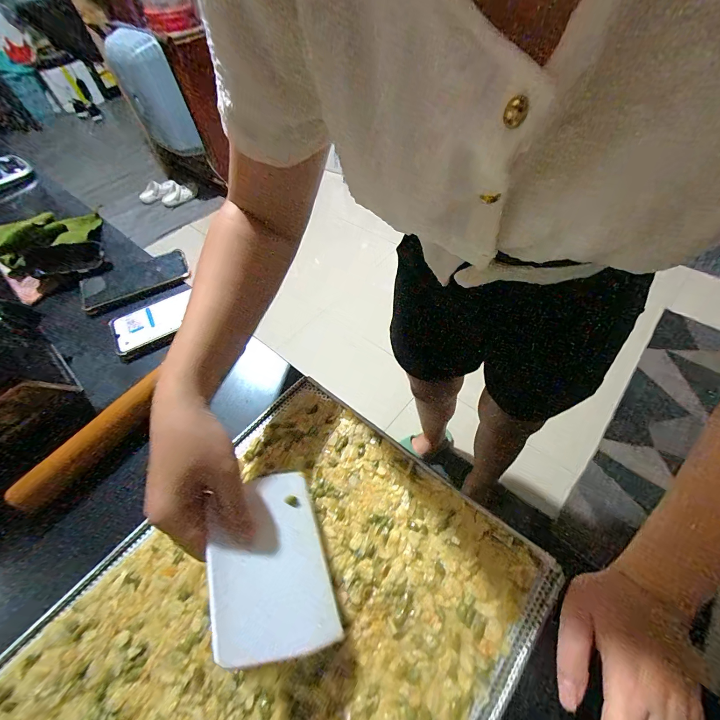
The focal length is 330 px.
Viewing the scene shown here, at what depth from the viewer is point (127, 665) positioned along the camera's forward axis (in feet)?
0.88

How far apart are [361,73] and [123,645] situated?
1.505 feet

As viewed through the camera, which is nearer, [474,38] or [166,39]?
[474,38]

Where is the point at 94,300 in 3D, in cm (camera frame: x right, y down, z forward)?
(-40.9, -9.2, 51.0)

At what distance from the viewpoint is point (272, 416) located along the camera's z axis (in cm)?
39.2

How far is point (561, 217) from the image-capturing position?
205 millimetres

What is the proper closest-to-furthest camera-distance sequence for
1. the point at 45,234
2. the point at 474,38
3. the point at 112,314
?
the point at 474,38
the point at 112,314
the point at 45,234

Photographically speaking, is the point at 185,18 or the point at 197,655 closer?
the point at 197,655

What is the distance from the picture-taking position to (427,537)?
1.010 ft

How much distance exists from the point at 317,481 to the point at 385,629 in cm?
13.5

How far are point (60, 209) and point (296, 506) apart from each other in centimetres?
128.6

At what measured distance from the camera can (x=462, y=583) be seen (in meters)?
0.29

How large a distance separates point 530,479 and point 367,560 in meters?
1.05

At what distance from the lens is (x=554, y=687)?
24.8 cm

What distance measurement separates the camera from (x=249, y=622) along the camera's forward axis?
8.91 inches

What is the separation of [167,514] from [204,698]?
0.514 ft

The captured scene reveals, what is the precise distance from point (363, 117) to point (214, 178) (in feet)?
7.62

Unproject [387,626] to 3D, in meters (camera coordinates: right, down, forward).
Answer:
(0.023, 0.220, 0.273)

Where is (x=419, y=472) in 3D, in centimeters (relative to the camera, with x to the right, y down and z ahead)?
(6.1, 11.6, 34.0)

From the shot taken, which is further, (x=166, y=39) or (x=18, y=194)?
(x=166, y=39)

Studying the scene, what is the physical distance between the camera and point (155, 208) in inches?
85.41

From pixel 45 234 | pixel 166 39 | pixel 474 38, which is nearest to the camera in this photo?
pixel 474 38

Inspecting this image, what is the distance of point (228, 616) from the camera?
221 millimetres
